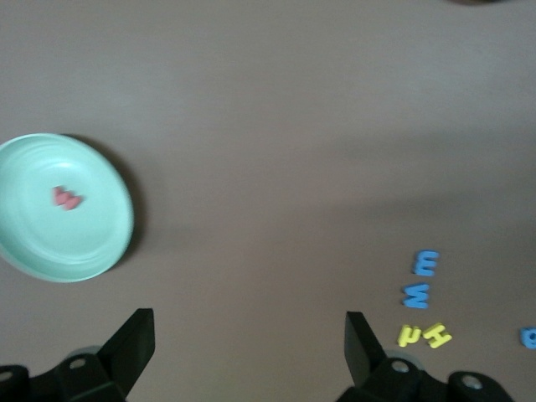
Is the green plate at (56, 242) left or right of the gripper, and by how much? Roughly is fine.

Left by 29cm.

From the fingertips, how far forward (along the gripper axis) is the green plate? Roughly is fine.

28cm.

